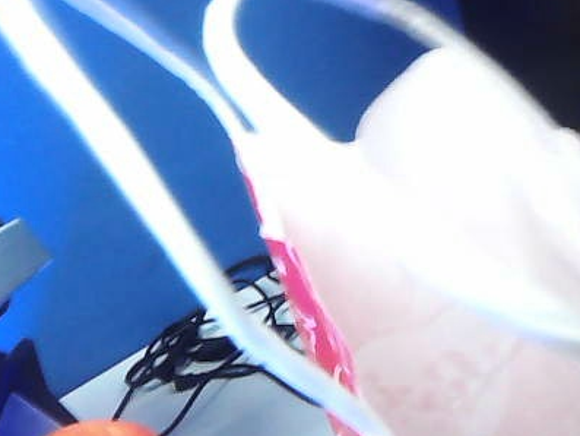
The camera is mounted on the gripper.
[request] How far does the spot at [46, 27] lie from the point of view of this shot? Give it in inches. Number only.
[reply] 19.5
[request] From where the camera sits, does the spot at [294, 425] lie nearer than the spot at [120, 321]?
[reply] yes
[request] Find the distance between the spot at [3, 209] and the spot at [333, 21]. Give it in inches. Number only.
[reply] 12.6
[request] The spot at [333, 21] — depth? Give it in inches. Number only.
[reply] 22.8
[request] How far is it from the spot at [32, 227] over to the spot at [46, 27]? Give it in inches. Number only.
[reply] 6.4
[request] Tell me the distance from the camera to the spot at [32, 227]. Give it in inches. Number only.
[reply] 21.4
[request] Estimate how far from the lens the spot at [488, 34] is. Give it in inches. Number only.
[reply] 12.9
